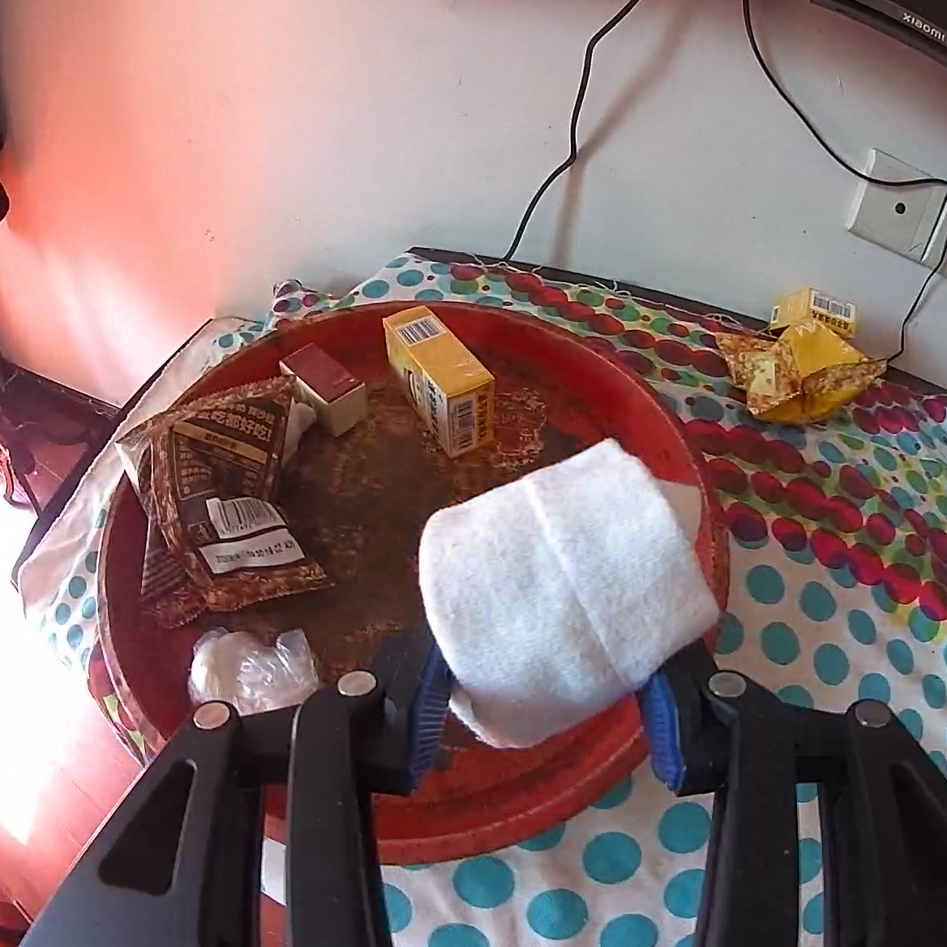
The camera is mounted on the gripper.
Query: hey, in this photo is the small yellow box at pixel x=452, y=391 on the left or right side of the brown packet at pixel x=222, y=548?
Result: right
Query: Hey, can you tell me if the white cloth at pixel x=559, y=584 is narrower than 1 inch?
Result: no
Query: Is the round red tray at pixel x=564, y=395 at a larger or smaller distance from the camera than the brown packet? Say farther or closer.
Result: farther
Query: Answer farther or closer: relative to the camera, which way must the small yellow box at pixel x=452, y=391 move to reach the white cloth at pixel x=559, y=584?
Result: closer
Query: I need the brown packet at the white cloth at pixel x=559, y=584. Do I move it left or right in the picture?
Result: right
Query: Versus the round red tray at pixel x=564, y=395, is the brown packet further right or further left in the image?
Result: left
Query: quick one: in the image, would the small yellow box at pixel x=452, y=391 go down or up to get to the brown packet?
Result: down
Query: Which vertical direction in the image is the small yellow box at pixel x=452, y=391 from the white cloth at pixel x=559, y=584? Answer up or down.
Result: up
